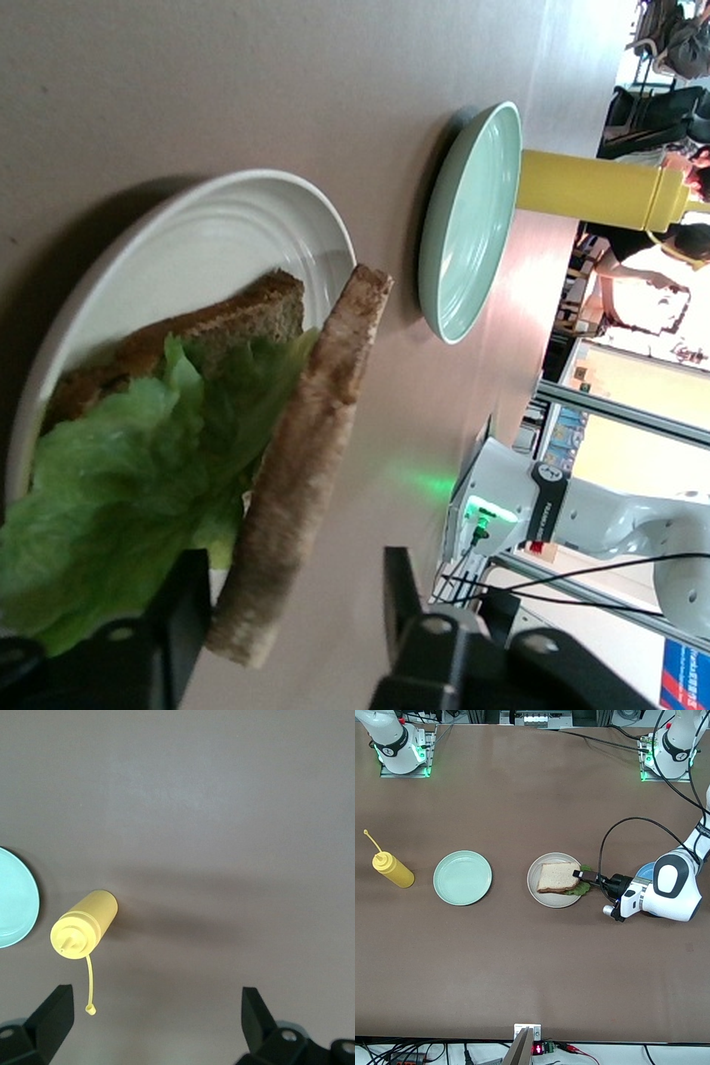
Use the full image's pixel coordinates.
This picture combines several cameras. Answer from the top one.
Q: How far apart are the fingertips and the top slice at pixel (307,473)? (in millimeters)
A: 30 millimeters
